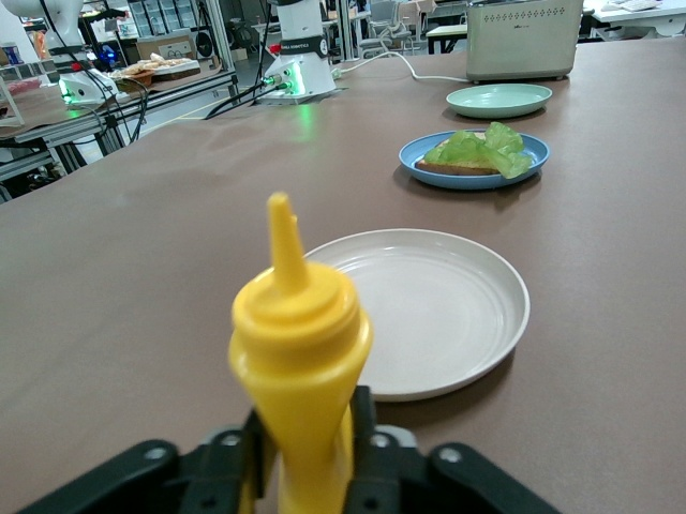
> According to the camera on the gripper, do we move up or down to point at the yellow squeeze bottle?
Up
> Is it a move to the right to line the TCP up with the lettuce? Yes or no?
Yes
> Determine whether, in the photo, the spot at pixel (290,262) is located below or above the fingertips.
Above
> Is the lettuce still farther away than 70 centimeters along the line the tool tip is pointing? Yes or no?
No
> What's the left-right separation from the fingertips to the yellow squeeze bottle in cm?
Left: 0.1 centimeters
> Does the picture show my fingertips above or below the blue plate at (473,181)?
Below
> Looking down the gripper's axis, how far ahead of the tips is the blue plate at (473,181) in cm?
Around 34.4 centimeters
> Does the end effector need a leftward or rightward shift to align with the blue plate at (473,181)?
Right
